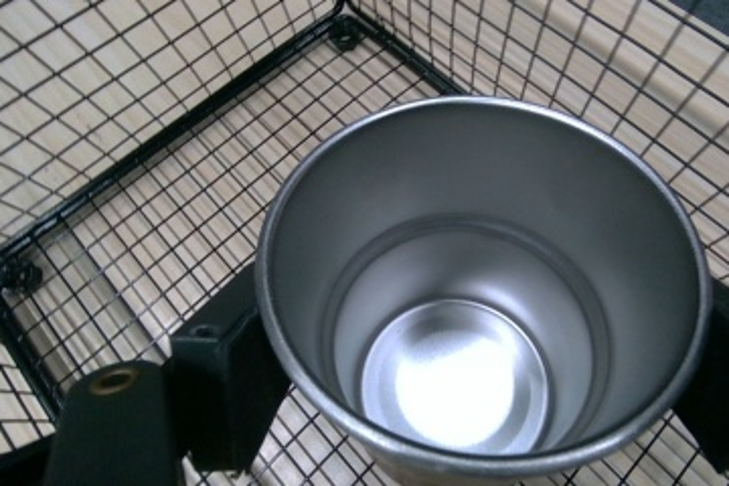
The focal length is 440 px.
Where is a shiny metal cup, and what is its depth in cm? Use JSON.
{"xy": [484, 280], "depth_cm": 12.5}
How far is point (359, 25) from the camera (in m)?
0.22
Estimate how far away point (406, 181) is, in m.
0.10
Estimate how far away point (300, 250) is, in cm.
8.1
